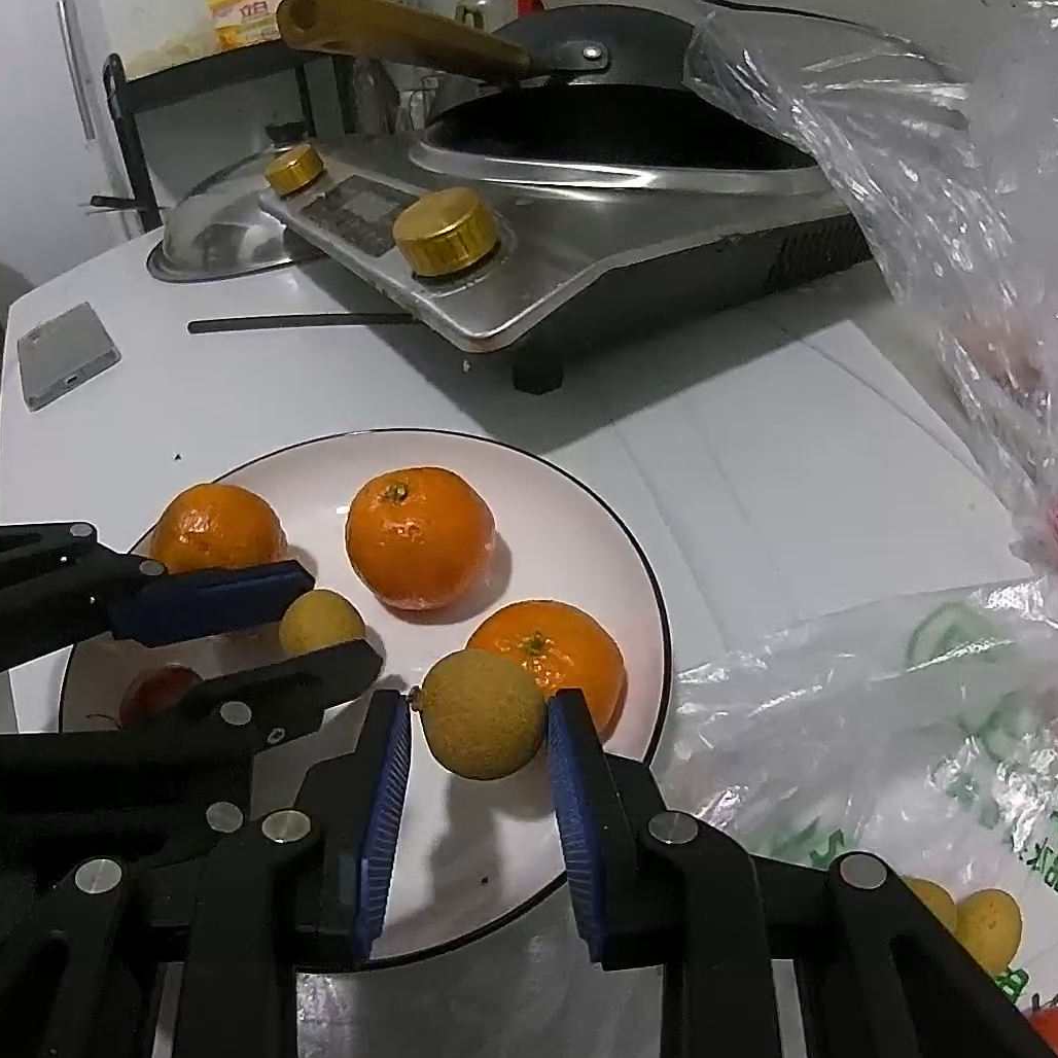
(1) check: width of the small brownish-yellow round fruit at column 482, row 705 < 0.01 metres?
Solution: no
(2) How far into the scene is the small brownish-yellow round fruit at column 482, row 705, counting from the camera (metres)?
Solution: 0.113 metres
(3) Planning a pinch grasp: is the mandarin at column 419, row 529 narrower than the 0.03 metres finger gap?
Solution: no
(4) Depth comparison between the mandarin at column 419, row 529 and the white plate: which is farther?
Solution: the mandarin
